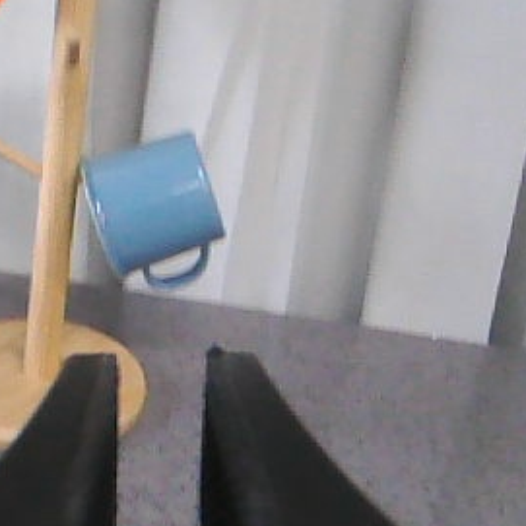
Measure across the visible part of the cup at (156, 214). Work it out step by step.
Real span: about 6.7 cm
Edges: (98, 232), (213, 198)
Span in pixels = sqrt((213 - 98)^2 + (232 - 198)^2) = 120 px
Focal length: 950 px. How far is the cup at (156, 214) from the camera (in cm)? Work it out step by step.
Distance = focal length * real span / span in pixels = 950 * 6.7 / 120 = 53.0 cm
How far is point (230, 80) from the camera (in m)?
0.66
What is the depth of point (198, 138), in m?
0.68
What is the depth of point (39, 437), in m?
0.09
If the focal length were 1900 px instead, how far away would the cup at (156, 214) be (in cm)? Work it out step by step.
Distance = focal length * real span / span in pixels = 1900 * 6.7 / 120 = 106.1 cm
